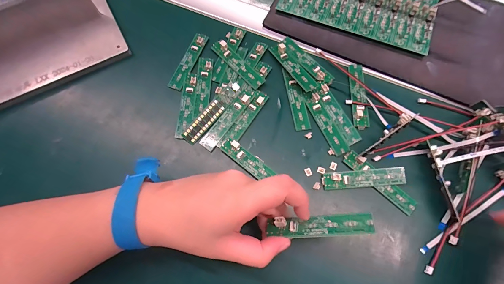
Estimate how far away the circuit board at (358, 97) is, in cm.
29.9
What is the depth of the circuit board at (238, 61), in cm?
30.9
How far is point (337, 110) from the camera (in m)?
0.287
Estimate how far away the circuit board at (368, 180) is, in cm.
26.7
